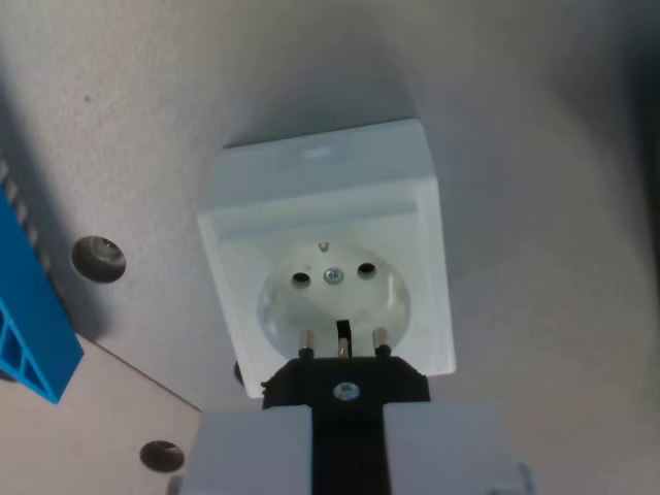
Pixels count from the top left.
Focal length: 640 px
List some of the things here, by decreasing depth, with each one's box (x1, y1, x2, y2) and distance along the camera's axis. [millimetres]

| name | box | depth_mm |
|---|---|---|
| blue plastic part | [0, 192, 84, 403] | 197 |
| white power socket | [198, 120, 455, 398] | 153 |

